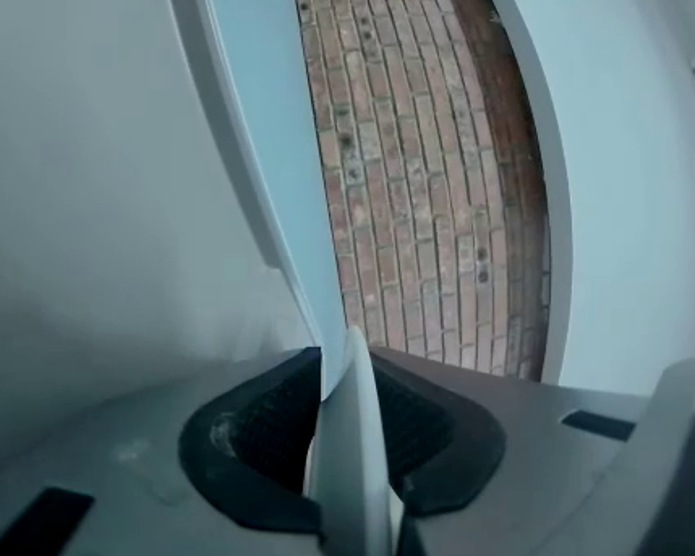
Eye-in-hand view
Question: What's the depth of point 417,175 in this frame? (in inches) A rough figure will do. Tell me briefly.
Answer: Relative to the camera, point 417,175 sits at a depth of 25 in.

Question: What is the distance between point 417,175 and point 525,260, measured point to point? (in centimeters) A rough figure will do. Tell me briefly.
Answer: Point 417,175 and point 525,260 sit about 45 cm from each other.

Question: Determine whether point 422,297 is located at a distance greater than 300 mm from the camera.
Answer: Yes.

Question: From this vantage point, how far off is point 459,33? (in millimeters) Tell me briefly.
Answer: Point 459,33 lies at roughly 505 mm from the camera.

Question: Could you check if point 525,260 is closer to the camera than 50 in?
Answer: Yes.

